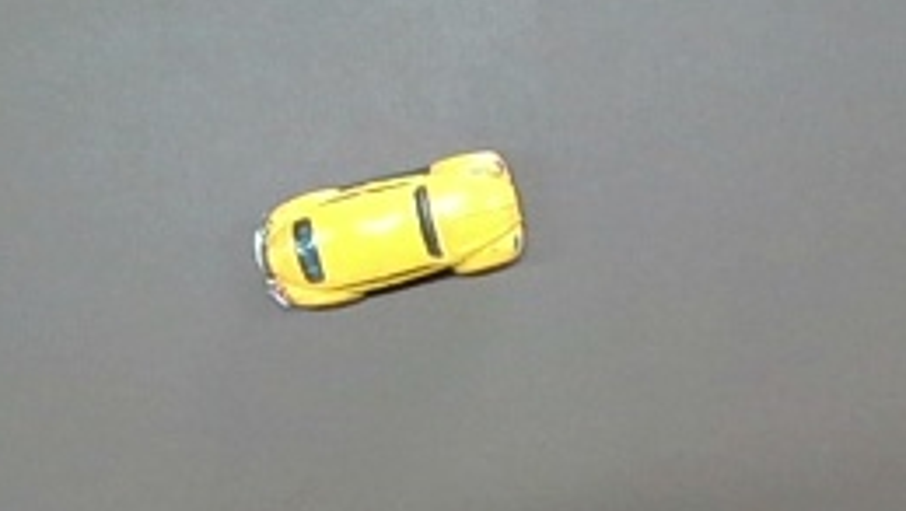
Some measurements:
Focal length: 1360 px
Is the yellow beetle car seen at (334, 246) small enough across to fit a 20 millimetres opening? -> No.
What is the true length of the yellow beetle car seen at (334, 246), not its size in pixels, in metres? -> That's around 0.110 metres.
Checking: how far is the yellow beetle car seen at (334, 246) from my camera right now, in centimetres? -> 55.1 centimetres from the camera.
